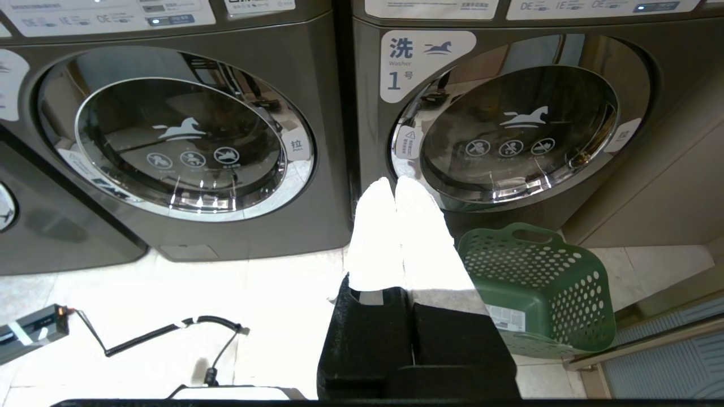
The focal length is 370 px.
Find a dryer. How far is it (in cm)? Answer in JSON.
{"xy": [516, 89], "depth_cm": 67.6}
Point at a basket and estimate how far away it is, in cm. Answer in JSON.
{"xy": [539, 280], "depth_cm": 116.2}
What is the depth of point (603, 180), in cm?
96.5
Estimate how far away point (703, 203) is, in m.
1.085
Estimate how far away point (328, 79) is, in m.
0.683
